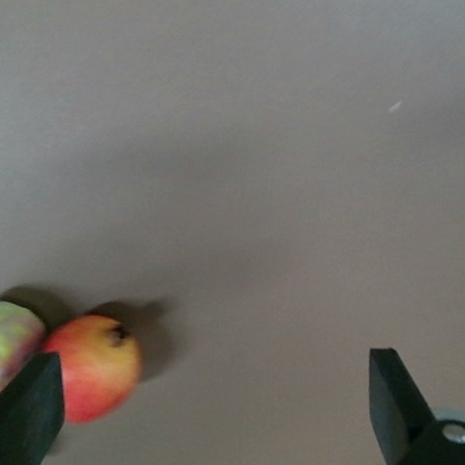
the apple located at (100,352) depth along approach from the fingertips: 20.9 cm
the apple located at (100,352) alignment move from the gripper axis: 9.8 cm to the left and 10.0 cm down
